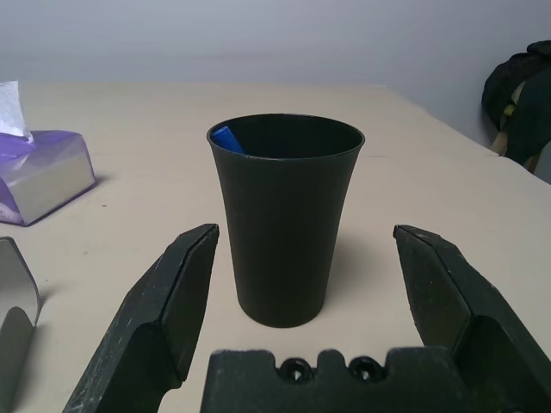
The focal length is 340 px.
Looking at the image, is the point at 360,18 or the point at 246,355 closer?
the point at 246,355

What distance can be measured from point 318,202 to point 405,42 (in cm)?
143.4

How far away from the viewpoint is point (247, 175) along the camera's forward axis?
0.507 feet

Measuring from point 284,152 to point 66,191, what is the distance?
253mm

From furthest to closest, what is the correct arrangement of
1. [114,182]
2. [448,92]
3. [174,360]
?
[448,92], [114,182], [174,360]

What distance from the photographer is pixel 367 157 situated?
0.477 meters

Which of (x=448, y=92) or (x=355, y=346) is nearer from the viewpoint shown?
(x=355, y=346)

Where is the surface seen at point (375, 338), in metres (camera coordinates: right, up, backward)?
(0.062, -0.081, -0.202)

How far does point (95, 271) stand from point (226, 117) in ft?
1.546

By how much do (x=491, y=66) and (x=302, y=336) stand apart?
1.627 meters

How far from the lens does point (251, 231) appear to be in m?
0.176

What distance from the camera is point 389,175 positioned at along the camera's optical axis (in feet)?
1.383

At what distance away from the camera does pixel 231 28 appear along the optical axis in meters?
1.298

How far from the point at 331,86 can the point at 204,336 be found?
3.121ft

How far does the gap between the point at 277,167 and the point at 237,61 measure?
1.337m

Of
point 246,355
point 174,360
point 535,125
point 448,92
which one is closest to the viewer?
point 246,355

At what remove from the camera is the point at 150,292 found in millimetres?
83

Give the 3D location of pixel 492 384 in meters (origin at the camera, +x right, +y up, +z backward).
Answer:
(0.048, -0.039, -0.072)

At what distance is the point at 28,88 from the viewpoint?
3.109 ft

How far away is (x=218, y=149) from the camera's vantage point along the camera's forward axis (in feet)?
0.518

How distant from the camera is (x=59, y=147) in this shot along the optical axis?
0.334 m

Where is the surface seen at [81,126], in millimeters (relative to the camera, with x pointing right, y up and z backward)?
(-344, 141, -603)

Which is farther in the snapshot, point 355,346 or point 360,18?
point 360,18
